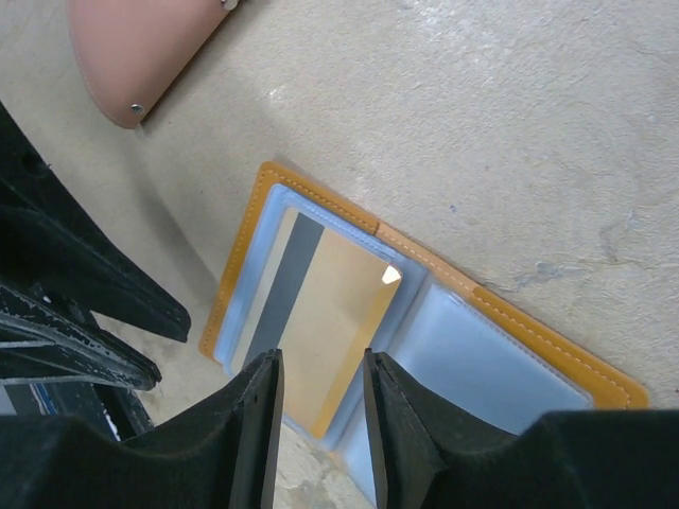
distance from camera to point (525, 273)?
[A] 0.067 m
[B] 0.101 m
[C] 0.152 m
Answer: C
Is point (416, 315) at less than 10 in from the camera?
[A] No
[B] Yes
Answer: B
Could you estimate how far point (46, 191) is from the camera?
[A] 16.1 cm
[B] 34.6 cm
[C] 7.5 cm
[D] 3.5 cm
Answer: A
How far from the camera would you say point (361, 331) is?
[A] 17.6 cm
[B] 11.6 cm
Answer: A
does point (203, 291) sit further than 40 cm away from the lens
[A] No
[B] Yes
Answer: A
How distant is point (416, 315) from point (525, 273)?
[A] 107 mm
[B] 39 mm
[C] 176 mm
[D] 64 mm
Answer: B
